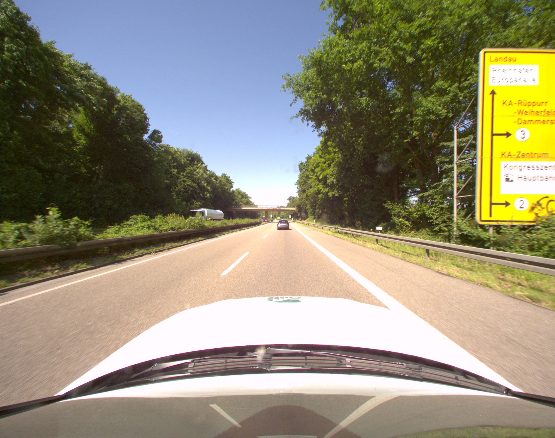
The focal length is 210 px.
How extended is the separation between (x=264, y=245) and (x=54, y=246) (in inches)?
332

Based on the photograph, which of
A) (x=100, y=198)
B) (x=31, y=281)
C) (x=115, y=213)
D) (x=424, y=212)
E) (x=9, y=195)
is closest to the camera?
(x=31, y=281)

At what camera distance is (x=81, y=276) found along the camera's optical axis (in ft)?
19.1

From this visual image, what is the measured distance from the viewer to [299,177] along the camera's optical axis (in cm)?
4419

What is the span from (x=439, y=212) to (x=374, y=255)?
4.51m

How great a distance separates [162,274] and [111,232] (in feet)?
19.4

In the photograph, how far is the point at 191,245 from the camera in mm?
12672

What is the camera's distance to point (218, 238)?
56.9ft

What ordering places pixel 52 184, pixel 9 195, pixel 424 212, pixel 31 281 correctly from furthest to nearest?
pixel 52 184
pixel 9 195
pixel 424 212
pixel 31 281

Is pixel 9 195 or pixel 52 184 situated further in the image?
pixel 52 184

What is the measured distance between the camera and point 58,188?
874 inches

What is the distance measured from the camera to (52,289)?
4.72 m

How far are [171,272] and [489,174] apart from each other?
32.8ft

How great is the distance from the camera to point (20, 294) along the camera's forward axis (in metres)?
4.45

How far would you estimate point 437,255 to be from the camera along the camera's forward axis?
8.09m

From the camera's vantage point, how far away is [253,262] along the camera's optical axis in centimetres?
737

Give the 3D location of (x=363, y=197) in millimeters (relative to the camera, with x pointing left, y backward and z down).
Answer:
(-8906, -22613, -2198)

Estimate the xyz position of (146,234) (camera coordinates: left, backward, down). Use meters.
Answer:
(6.91, -10.62, 0.82)

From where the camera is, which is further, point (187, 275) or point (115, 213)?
point (115, 213)

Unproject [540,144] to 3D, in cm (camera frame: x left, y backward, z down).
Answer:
(-784, -628, -218)

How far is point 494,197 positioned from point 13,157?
106 ft

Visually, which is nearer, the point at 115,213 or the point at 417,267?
the point at 417,267

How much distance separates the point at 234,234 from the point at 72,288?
1649 cm
